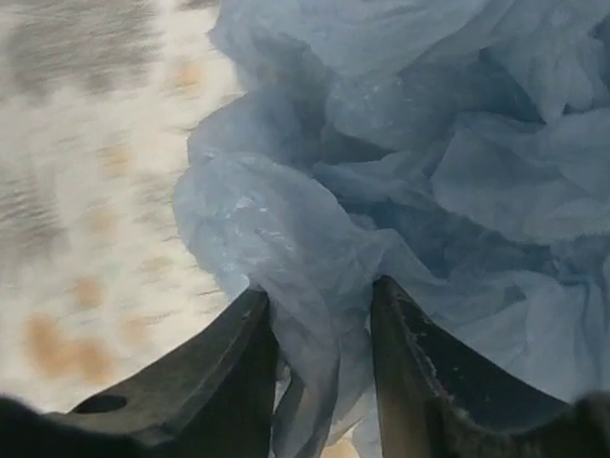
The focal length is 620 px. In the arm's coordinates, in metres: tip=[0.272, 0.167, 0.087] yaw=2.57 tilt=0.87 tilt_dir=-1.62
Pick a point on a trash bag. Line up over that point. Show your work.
Trash bag: pixel (516, 73)
Going straight down, the gripper lands at: (447, 232)
Error right in the image ≈ 0.034 m
Error up in the image ≈ 0.052 m
Image right, in the arm's axes = (cos(yaw), sin(yaw)) = (cos(2.57), sin(2.57)) = (-0.841, 0.541)
Image up, in the arm's axes = (-sin(yaw), cos(yaw)) = (-0.541, -0.841)
Move = error right × image right + error up × image up = 0.034 × (-0.841, 0.541) + 0.052 × (-0.541, -0.841) = (-0.057, -0.025) m
Target = tip + move = (0.272, 0.167) + (-0.057, -0.025) = (0.215, 0.142) m
Distance to move = √((-0.057)² + (-0.025)²) = 0.062 m
Lined up already (within 0.02 m)? 0.062 ≥ 0.02, so no
